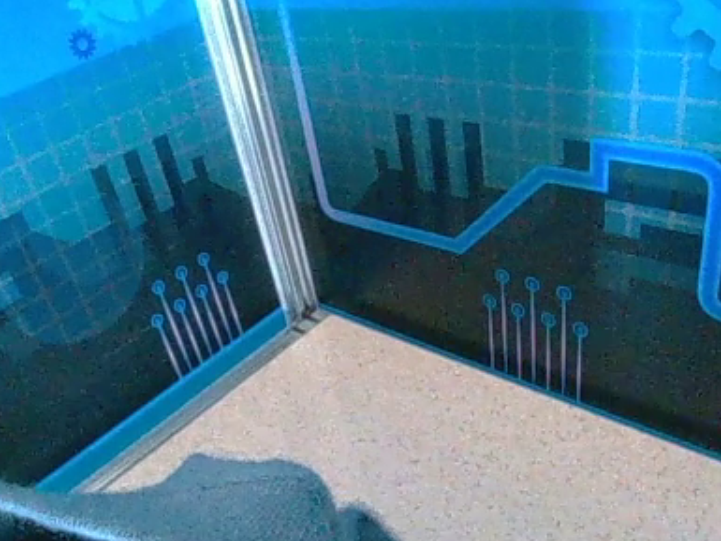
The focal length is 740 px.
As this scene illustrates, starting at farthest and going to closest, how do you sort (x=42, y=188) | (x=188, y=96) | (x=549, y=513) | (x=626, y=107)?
(x=188, y=96) > (x=42, y=188) > (x=549, y=513) > (x=626, y=107)

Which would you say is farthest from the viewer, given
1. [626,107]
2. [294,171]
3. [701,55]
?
[294,171]

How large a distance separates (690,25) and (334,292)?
0.586 m

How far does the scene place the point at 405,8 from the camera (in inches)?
28.22

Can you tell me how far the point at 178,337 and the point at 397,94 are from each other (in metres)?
0.417

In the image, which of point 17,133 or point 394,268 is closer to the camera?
point 17,133

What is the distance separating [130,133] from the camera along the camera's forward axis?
2.698ft

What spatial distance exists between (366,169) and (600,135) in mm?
294

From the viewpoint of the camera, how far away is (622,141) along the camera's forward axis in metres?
0.637

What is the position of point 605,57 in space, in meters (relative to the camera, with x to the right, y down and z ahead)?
(0.196, -0.171, 0.611)

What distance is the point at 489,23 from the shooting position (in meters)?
0.665

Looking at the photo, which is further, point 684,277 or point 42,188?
point 42,188

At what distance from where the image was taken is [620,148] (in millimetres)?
641

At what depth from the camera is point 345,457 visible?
30.56 inches

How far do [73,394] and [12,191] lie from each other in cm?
25.1

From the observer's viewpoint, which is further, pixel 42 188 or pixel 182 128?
pixel 182 128

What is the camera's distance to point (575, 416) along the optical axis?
0.776 metres

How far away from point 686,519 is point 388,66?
1.691 feet

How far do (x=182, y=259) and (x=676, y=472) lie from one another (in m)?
0.604

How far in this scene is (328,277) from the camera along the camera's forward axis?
102.2 cm

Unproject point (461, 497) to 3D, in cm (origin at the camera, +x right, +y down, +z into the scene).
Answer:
(9.8, 22.1, 70.8)

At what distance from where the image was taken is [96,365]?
0.857m

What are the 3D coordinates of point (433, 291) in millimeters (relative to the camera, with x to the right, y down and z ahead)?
(86, 26, 888)
